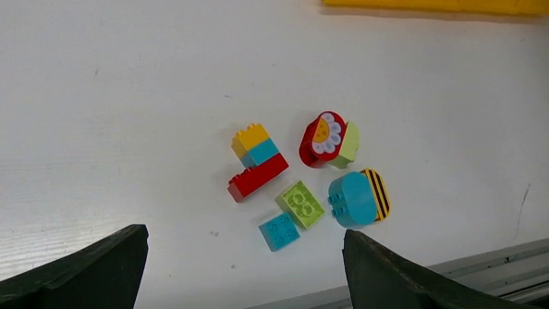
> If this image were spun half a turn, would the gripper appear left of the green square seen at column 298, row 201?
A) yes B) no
B)
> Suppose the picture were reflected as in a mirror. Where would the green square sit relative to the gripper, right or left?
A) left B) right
A)
